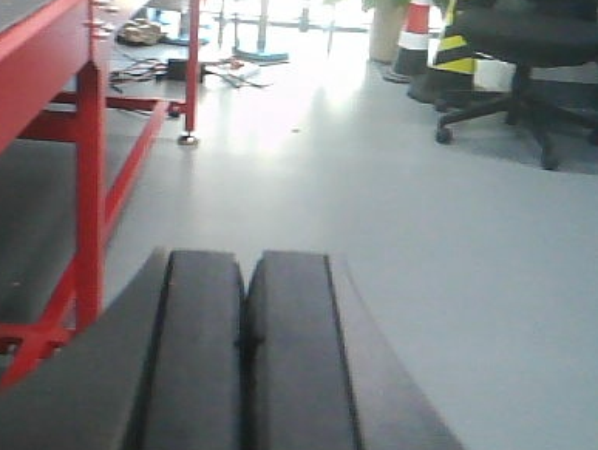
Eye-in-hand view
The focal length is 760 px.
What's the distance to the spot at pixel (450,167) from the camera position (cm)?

265.4

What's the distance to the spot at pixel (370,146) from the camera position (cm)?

276.7

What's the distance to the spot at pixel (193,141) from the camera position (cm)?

261.5

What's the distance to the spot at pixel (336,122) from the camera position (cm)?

294.3

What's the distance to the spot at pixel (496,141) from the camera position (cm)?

293.8

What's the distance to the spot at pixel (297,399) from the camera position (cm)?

9.2

